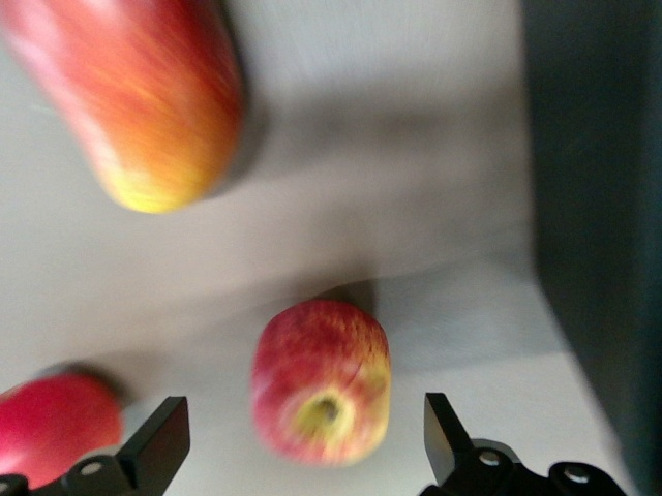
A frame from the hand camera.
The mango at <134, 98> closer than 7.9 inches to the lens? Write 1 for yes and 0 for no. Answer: 1
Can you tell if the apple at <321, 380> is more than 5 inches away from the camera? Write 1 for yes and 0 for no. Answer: 1
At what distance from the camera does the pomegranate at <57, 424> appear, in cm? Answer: Approximately 21.4 centimetres
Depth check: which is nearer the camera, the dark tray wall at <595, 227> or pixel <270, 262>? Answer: The dark tray wall at <595, 227>
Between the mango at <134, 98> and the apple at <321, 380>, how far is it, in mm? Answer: Approximately 124 millimetres
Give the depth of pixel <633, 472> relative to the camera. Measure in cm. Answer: Approximately 11.7 centimetres
